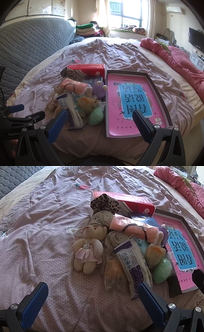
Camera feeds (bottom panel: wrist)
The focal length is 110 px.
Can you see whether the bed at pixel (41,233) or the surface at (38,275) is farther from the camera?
the bed at pixel (41,233)
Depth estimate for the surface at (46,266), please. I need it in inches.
approximately 8 in
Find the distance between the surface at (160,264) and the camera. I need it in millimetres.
approximately 211 mm
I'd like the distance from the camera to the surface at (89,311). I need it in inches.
approximately 7 in
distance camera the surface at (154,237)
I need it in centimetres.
approximately 19 cm
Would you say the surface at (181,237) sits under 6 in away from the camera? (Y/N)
N
